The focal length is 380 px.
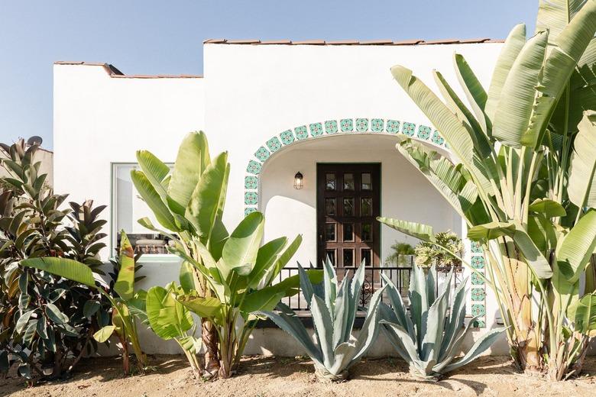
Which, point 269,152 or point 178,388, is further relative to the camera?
point 269,152

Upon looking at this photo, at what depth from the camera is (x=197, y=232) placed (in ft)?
11.8

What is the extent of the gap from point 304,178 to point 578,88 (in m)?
4.29

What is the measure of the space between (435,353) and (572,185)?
2.05 m

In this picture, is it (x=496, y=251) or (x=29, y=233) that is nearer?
(x=29, y=233)

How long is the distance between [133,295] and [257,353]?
170cm

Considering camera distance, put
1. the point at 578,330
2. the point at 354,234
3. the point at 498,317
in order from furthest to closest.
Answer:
the point at 354,234, the point at 498,317, the point at 578,330

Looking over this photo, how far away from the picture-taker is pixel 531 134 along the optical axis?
330cm

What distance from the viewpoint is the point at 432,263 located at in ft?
16.9

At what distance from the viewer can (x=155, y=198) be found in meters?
3.83

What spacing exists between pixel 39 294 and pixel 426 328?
3994mm

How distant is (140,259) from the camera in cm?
491

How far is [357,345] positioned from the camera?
3842 millimetres

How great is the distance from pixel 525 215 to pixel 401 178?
3.46m

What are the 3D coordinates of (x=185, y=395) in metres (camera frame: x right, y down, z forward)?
(-1.10, 1.93, 3.70)

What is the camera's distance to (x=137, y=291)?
451cm

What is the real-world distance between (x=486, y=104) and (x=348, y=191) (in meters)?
3.70

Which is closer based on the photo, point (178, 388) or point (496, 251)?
point (178, 388)

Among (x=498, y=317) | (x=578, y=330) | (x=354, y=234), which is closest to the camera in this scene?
(x=578, y=330)

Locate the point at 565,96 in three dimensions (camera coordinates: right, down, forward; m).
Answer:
(2.55, -0.97, 3.60)

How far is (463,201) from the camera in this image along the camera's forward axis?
3854 millimetres

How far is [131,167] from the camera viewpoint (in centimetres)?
552

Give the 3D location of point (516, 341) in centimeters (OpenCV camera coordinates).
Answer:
(220, 144, 380)
